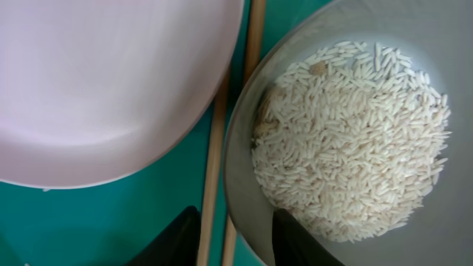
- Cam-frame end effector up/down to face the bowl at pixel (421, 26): Up
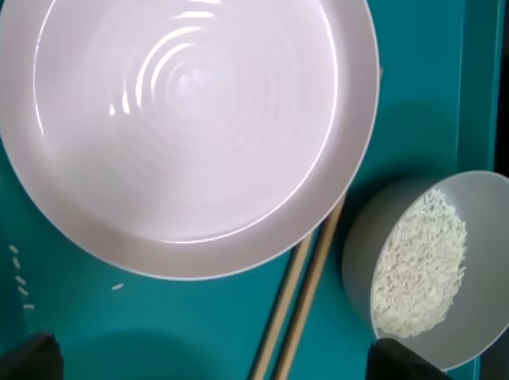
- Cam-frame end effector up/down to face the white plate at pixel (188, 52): Up
